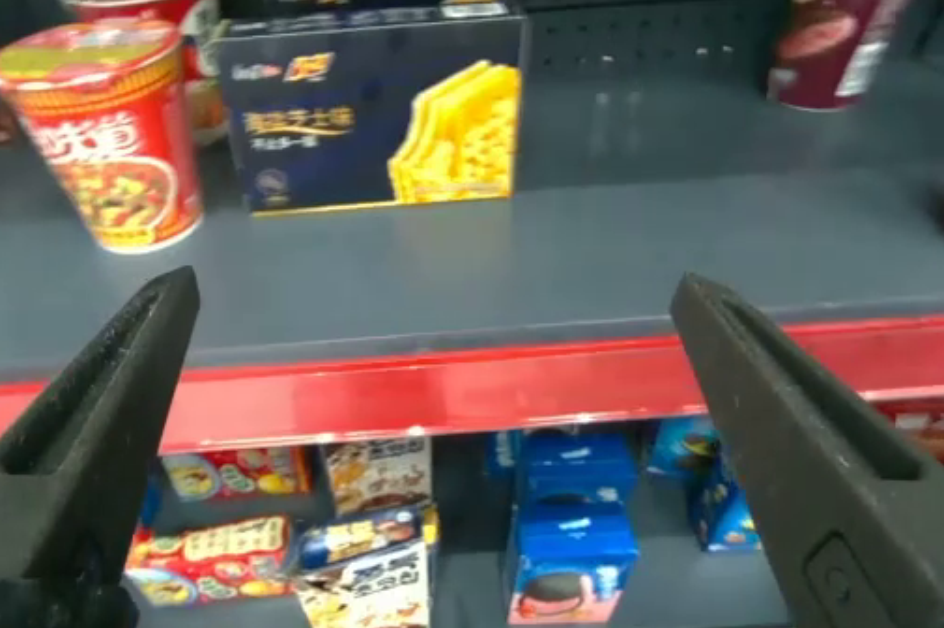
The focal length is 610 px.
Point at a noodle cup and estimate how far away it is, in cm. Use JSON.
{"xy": [107, 122], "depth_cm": 28.9}
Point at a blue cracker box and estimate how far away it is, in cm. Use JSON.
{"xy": [369, 103], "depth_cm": 32.3}
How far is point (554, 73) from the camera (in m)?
0.473
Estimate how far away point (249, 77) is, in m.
0.313
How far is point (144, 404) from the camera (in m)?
0.097
